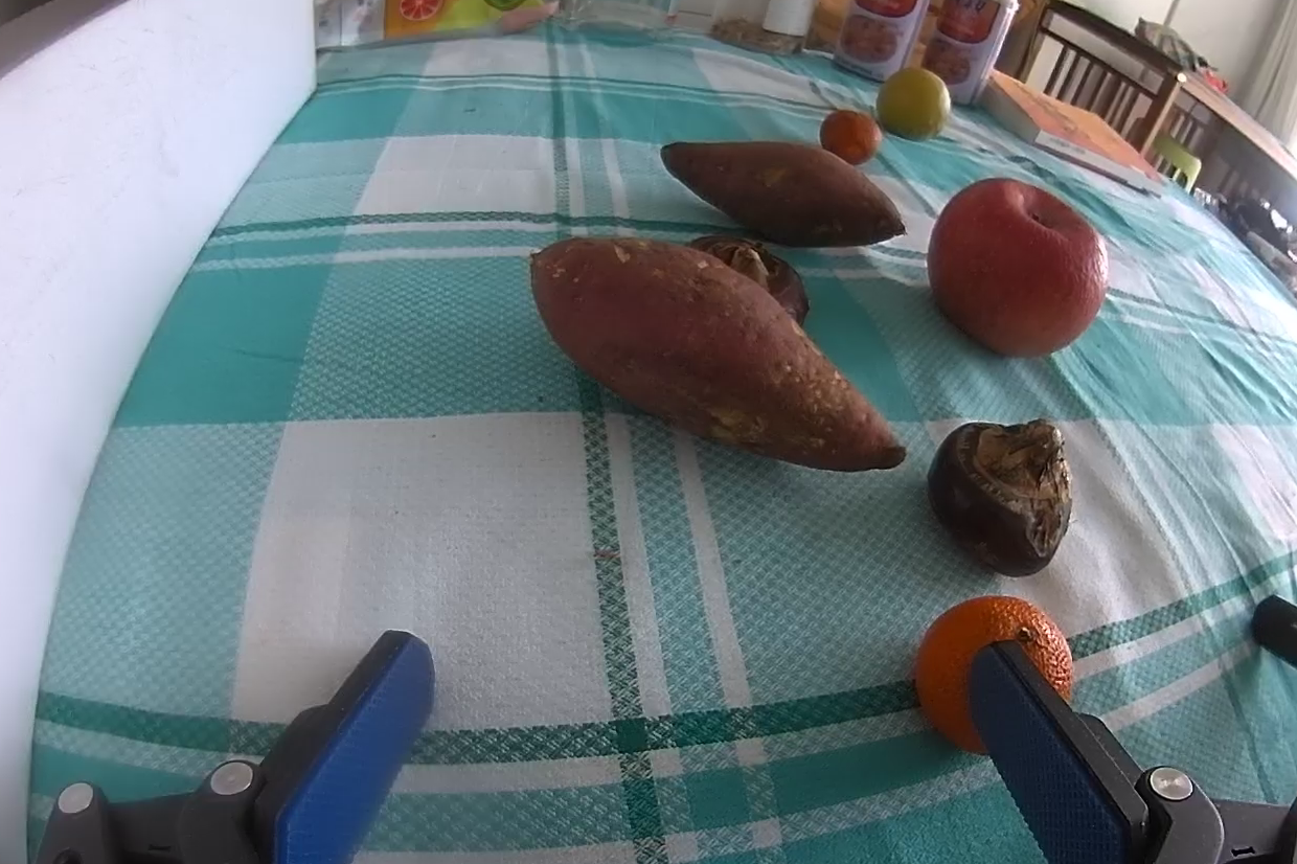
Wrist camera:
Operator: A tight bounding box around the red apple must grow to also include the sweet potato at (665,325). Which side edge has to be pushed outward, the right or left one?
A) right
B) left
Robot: B
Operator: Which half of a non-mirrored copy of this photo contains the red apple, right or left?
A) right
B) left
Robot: A
